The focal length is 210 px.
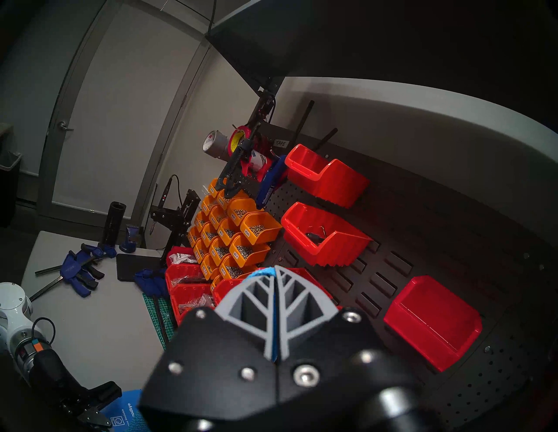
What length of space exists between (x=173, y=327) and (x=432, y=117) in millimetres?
968

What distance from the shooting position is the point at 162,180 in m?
2.048

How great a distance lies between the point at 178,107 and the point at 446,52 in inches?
88.98

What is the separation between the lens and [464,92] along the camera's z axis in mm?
318

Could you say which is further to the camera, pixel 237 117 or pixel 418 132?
pixel 237 117

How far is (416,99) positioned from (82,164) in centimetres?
255.8

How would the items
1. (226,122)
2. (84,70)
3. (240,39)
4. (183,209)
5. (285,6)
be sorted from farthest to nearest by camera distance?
(84,70) > (226,122) > (183,209) > (240,39) > (285,6)

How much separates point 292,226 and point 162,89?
7.159 ft

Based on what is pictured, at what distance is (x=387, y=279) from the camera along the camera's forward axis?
38.4 cm

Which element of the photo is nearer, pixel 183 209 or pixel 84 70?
pixel 183 209

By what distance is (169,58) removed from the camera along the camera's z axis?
5.638 feet

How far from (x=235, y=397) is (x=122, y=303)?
79.5 cm

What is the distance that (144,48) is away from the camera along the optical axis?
5.140 feet

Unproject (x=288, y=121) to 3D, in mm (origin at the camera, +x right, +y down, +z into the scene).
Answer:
(53, -390, 867)

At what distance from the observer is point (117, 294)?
639mm

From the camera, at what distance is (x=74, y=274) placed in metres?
0.561

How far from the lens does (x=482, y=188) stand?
372 millimetres

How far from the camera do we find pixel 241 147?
58.5 cm

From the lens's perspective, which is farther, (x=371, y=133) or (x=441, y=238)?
(x=371, y=133)

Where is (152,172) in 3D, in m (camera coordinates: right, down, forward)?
(-1.298, -0.443, 2.144)

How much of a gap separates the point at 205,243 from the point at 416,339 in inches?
26.76

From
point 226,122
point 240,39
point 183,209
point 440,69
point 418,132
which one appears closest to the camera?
point 440,69

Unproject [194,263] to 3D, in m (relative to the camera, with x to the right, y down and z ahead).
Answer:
(-0.299, 0.180, 0.762)
